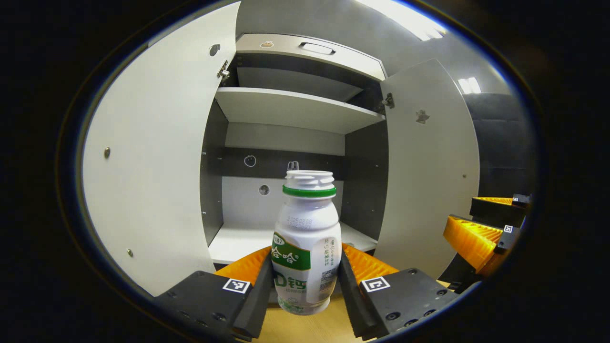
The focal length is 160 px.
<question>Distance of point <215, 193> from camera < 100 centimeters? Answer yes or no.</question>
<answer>yes</answer>
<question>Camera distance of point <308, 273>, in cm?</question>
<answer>8.8 centimeters from the camera.</answer>
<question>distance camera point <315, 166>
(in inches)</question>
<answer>Roughly 24.1 inches.</answer>
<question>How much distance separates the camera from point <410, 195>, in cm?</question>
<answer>Roughly 31.2 centimeters from the viewpoint.</answer>
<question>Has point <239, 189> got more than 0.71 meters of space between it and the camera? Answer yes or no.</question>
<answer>no</answer>
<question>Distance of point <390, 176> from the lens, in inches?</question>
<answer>15.2 inches.</answer>
